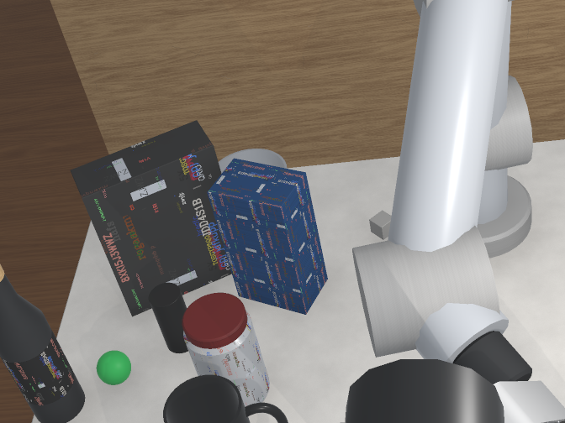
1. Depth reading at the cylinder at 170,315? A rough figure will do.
1059 millimetres.
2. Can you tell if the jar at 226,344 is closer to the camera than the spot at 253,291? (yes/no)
Yes.
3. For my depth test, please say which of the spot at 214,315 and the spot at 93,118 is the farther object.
The spot at 93,118.
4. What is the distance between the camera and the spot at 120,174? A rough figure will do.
1049 millimetres.
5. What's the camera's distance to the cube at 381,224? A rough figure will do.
1173 millimetres.
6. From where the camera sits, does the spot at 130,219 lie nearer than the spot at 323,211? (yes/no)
Yes.
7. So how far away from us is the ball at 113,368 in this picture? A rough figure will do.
1060 millimetres.
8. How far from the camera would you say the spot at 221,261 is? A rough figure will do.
1167 millimetres.
